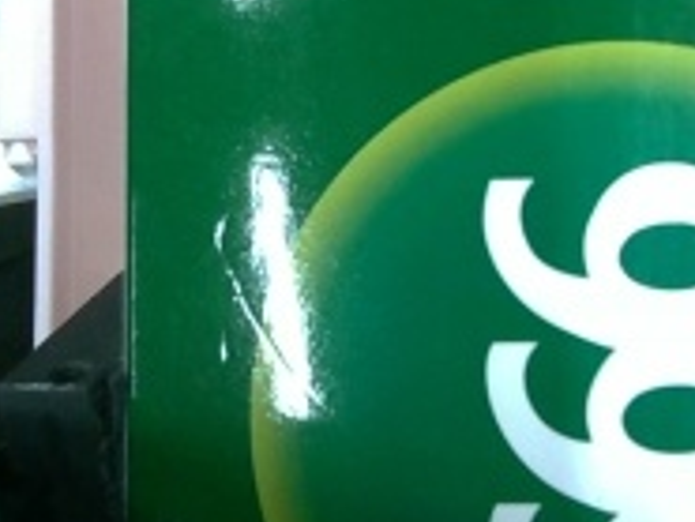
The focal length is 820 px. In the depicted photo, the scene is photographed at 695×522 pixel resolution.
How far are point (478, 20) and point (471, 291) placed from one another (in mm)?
21

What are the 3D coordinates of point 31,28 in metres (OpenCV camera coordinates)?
(-0.063, -0.048, 0.178)

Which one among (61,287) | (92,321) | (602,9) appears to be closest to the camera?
(602,9)

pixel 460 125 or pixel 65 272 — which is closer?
pixel 460 125

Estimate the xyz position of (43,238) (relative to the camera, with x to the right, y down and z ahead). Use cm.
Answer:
(-5.7, -0.5, 16.9)

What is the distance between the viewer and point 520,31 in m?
0.062

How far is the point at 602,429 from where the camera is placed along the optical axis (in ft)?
0.203

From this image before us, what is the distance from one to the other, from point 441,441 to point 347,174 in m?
0.022

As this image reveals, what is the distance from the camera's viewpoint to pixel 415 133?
0.211 ft

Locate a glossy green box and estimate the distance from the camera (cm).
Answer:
(610, 268), 6.1 cm

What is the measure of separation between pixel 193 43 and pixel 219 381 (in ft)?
0.090

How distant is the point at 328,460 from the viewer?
0.221ft

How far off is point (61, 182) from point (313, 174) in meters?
0.120

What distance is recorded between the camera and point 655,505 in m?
0.062

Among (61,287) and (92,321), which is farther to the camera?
(61,287)

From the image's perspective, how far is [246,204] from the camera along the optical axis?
0.068 m

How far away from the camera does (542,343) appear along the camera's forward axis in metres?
0.063

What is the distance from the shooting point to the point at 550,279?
6.2cm
